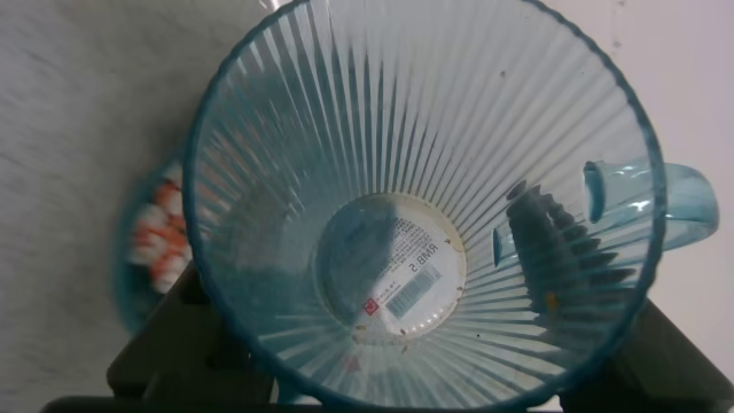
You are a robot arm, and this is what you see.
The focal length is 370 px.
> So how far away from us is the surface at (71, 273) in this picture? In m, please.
About 0.208m from the camera.
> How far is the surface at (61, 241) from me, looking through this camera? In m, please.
Maybe 0.202m.
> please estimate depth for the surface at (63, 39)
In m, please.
It's 0.191m away.
